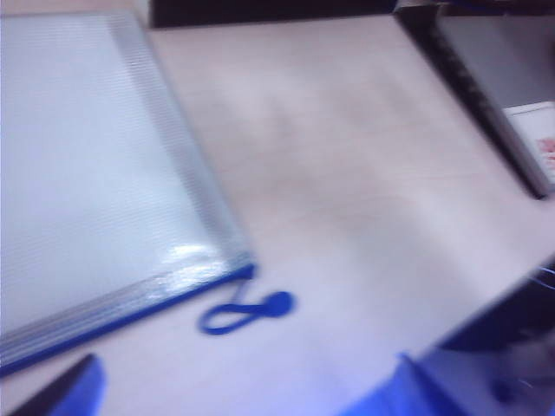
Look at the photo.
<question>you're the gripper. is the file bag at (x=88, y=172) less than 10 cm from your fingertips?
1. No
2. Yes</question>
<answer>1.</answer>
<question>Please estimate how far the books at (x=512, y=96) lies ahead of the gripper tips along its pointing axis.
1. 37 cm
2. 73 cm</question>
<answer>1.</answer>
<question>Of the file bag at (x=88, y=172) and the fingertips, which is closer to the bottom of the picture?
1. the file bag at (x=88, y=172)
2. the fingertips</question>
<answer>2.</answer>
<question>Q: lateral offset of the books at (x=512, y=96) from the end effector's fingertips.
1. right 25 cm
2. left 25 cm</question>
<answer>1.</answer>
